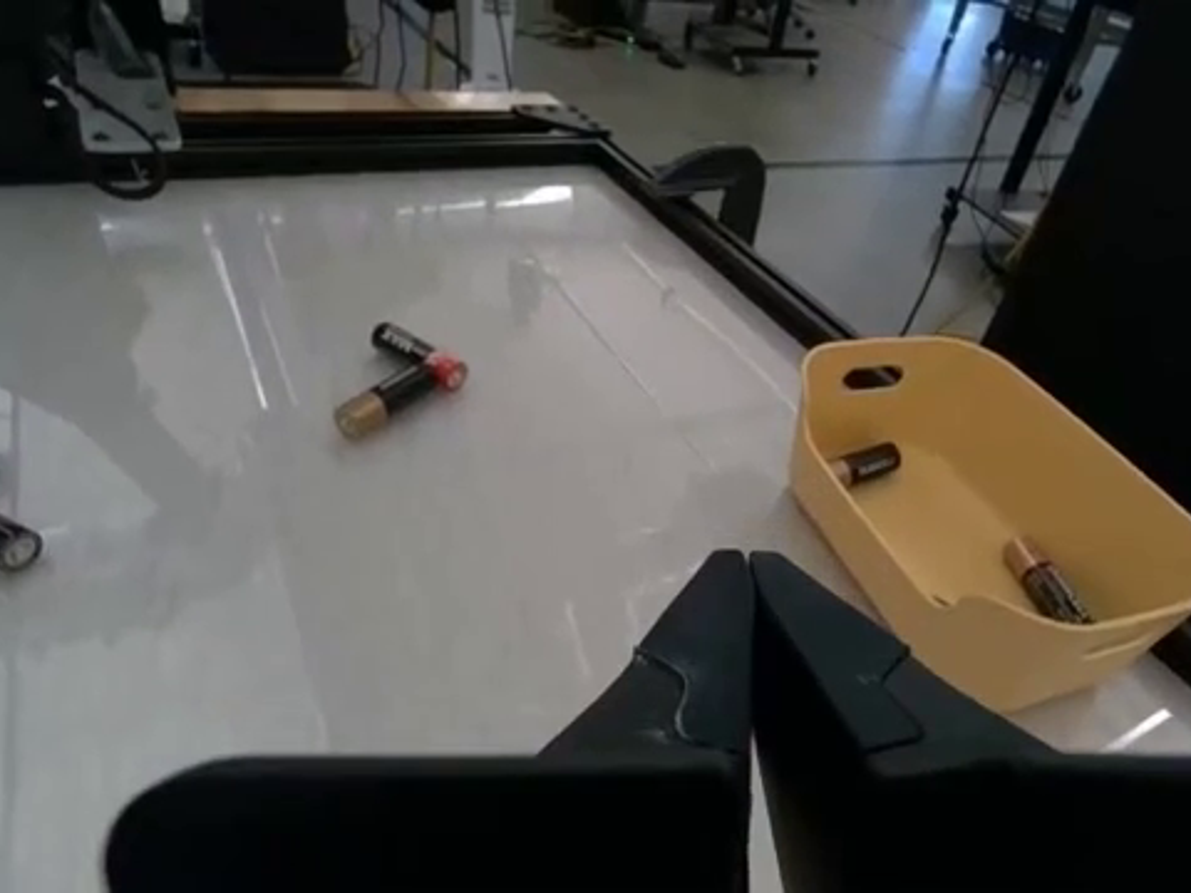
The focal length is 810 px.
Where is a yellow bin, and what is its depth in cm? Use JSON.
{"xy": [1013, 472], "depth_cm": 34.4}
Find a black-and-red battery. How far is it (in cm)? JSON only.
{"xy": [435, 370], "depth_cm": 36.0}
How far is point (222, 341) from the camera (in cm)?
37.0
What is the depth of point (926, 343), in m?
0.357
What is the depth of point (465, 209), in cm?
52.2
